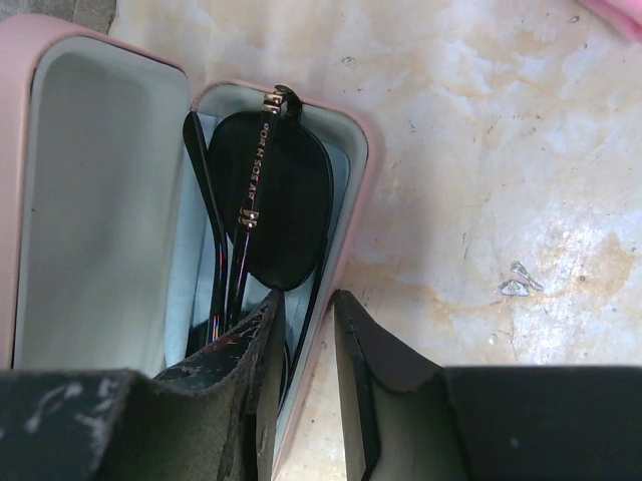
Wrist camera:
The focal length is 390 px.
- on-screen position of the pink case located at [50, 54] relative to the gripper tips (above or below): Above
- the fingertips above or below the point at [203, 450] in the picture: Above
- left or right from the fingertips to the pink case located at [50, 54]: Left
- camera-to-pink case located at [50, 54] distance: 0.082 m
